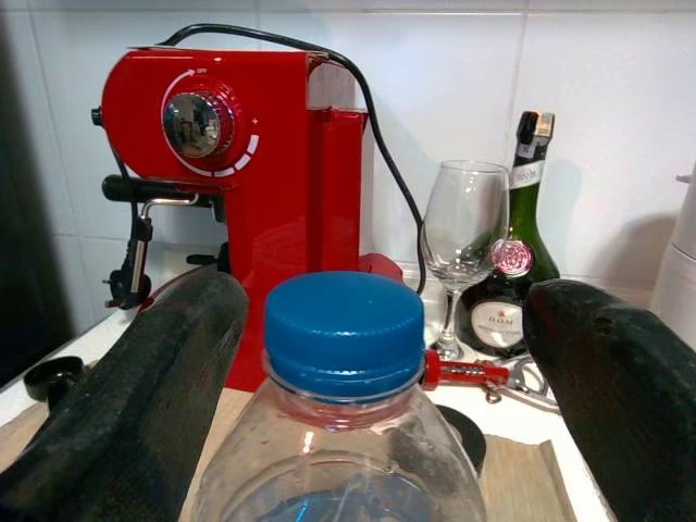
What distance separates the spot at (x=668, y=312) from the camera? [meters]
0.361 m
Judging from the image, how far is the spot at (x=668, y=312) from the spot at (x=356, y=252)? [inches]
10.4 in
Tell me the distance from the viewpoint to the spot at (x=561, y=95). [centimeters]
46.1 cm
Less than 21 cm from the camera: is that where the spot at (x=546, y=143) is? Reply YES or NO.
NO
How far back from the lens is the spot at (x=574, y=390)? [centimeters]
8.1 cm
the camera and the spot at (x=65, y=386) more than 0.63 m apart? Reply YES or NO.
NO
